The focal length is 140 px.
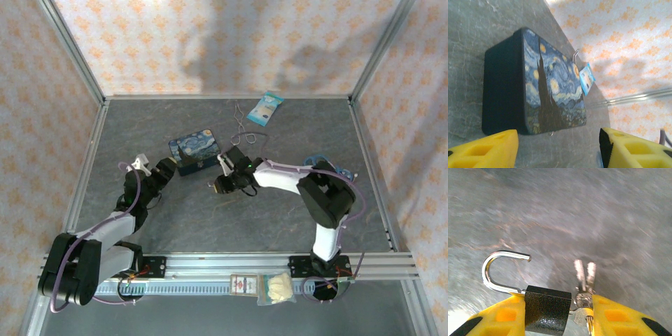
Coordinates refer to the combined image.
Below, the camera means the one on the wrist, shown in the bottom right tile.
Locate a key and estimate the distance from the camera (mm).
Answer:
(580, 316), 88 mm

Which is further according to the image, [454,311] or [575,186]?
[454,311]

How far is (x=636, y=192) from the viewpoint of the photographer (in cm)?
9.4

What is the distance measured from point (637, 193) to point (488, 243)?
0.445ft

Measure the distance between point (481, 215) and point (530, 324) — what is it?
0.386ft

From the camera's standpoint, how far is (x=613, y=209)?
0.324 feet

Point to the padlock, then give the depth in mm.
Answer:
(548,310), 78 mm

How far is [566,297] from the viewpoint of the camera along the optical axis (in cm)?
7.7

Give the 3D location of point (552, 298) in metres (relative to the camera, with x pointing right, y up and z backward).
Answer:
(-0.005, -0.027, -0.077)

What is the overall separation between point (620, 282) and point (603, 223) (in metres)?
0.044

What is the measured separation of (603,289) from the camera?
0.103 m

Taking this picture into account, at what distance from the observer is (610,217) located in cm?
10.0

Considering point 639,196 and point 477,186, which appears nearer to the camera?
point 639,196

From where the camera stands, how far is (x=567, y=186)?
10.9 centimetres

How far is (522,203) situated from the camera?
0.122 meters

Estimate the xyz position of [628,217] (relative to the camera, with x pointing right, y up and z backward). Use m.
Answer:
(0.047, 0.023, -0.096)

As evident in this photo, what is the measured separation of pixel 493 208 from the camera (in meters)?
0.133

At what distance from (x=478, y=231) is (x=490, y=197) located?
0.037 metres
